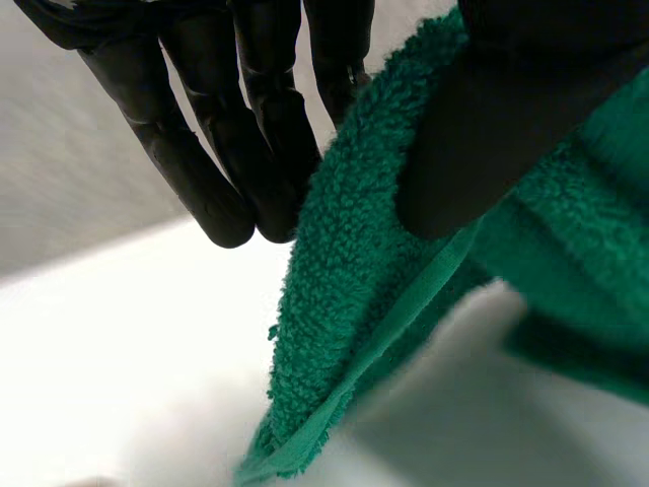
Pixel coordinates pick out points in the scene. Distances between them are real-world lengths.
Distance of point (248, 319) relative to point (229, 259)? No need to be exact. Best guess: 132 mm.
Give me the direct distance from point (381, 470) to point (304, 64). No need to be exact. They're about 629 mm apart.
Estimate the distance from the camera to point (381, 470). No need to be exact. Estimated at 219 mm.
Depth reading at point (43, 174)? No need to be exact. Roughly 512 mm.
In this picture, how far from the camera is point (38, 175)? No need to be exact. Roughly 509 mm.
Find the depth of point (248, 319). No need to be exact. 362 mm or so.
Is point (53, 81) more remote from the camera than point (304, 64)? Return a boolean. False
